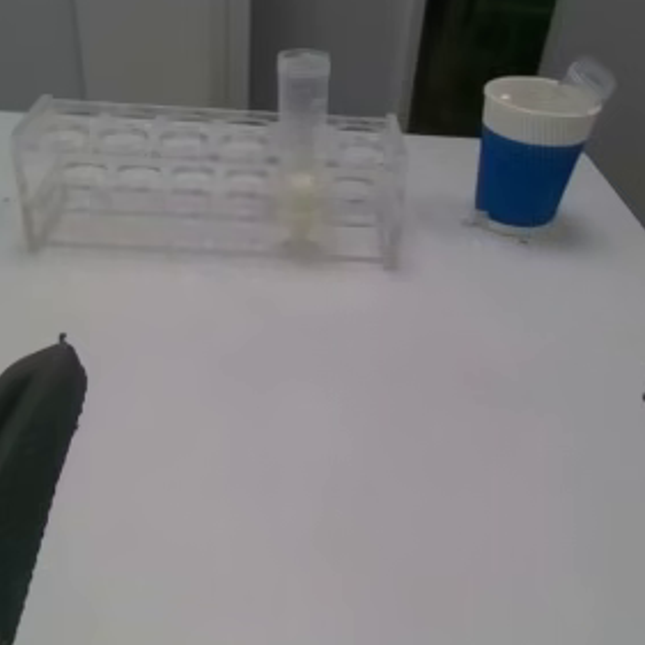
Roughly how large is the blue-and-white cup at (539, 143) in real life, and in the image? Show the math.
True span ≈ 10.2 cm
Opposite edges: (532, 227), (545, 79)
Span in pixels = √((545 - 532)² + (227 - 79)²) = 149 px
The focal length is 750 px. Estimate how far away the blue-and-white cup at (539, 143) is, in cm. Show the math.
Distance from the camera = focal length · true span / span in pixels = 750 · 10.2 / 149 = 51.3 cm
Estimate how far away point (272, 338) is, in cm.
41.9
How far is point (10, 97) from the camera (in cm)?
135.4
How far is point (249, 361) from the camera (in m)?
0.40
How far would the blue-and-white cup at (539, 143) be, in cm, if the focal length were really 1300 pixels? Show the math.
Distance from the camera = focal length · true span / span in pixels = 1300 · 10.2 / 149 = 89.0 cm
